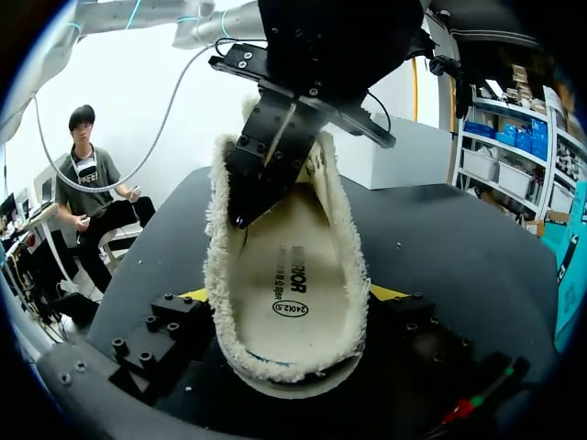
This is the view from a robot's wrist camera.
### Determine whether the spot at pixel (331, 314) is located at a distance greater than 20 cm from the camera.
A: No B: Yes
A

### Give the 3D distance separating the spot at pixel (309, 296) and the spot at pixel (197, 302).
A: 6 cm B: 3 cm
A

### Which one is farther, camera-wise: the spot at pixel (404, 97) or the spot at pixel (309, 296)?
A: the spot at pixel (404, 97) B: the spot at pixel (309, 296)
A

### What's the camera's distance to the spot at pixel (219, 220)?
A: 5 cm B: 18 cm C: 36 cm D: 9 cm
D

